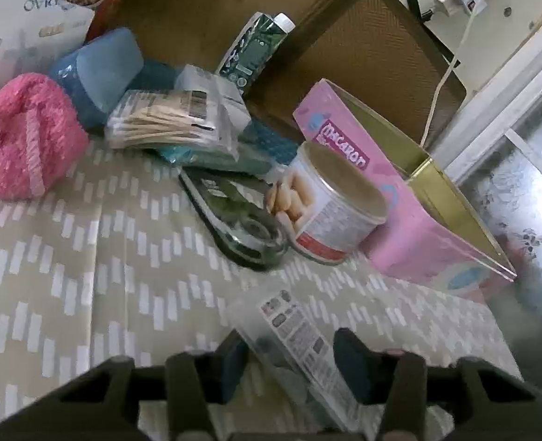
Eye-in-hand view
**Question:** Measure the straight-line distance from point (134, 205) to point (538, 215). Answer in cm.
**Answer:** 65.6 centimetres.

**Question:** Measure the straight-line distance from point (160, 251) to point (166, 335). Answer in cm.
**Answer:** 4.7 centimetres.

**Question:** Measure the straight-line distance from point (172, 163) to point (187, 238). Answer in cm.
**Answer:** 5.8 centimetres.

**Question:** What's the camera's distance to point (174, 120) in cm?
**Answer:** 20.0 centimetres.

**Question:** Depth to point (172, 163), please. Answer in cm.
**Answer:** 21.8 centimetres.

**Question:** What depth does the camera see point (166, 335) at in cm?
**Answer:** 13.9 centimetres.

